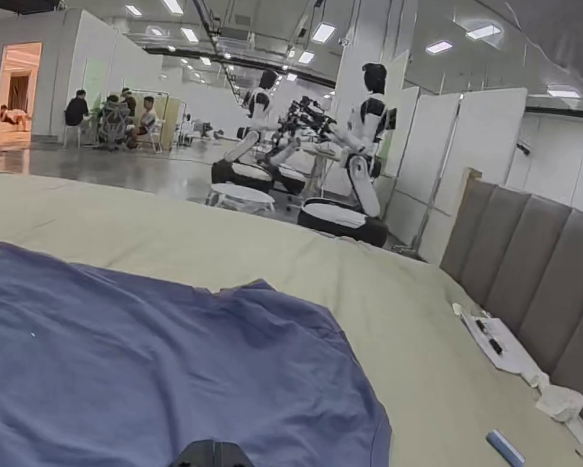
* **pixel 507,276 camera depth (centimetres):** 80
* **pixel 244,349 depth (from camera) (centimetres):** 36
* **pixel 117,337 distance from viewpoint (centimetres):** 30
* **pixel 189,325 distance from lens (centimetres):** 37
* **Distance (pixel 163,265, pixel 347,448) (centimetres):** 41
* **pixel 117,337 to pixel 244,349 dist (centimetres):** 14
